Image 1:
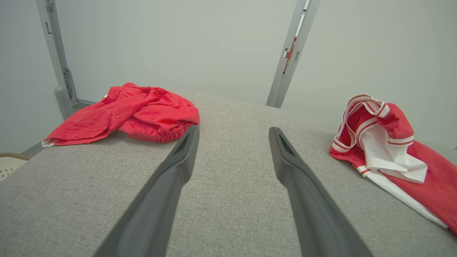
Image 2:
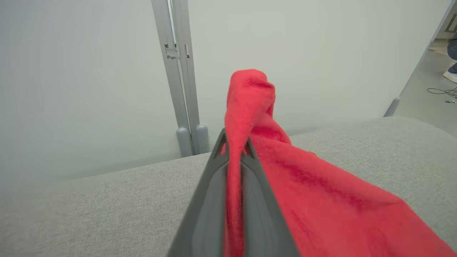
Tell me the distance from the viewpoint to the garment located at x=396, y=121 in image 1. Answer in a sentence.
It's 262 mm away.
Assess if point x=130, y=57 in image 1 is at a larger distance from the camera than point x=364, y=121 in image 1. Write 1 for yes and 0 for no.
1
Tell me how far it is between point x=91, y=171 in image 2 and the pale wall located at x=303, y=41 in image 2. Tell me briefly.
Best guess: 822 mm.
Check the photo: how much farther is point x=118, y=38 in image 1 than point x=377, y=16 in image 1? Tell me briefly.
About 131 mm.
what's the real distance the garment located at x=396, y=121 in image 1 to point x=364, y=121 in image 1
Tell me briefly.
Straight line: 46 mm.
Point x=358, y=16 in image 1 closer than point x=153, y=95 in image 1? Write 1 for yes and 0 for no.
0
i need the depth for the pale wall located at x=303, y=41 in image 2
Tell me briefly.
Close to 523 mm.
